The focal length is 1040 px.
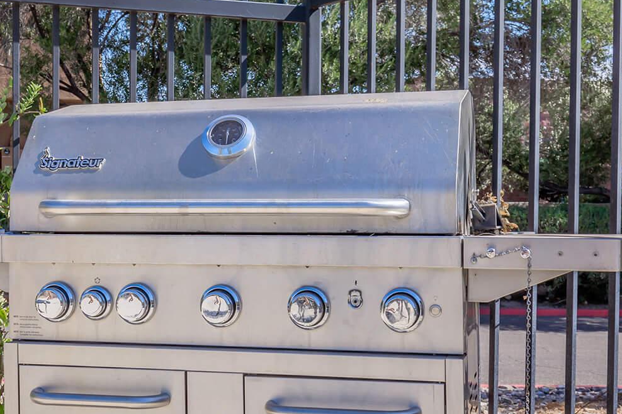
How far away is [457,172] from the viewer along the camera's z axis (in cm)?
234

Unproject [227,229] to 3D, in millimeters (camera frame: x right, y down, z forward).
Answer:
(-193, 52, 2391)

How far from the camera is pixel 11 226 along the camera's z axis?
250 centimetres

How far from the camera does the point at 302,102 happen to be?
2.53 meters

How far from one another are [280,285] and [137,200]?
39cm

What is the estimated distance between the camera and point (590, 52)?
14.2 meters

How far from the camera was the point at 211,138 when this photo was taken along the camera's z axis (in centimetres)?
246

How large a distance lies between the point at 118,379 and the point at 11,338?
0.97 feet

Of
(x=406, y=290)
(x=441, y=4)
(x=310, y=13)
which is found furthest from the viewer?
(x=441, y=4)

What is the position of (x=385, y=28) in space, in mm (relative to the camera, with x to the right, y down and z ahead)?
(898, -2225, 13428)

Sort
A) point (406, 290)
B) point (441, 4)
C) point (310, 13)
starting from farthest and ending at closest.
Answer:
point (441, 4) > point (310, 13) > point (406, 290)

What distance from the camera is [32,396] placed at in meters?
2.47

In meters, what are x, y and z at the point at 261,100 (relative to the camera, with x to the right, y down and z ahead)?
(-0.12, -0.26, 2.59)

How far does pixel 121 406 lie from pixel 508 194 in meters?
18.6

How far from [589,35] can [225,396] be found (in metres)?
11.9

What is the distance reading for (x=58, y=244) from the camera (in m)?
2.45

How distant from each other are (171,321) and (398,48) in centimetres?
157

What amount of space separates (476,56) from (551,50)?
1046 mm

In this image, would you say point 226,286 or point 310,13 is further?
point 310,13

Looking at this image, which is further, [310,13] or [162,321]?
[310,13]

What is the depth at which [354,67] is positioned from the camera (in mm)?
12732

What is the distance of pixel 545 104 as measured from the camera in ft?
48.8

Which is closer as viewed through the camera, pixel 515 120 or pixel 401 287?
pixel 401 287
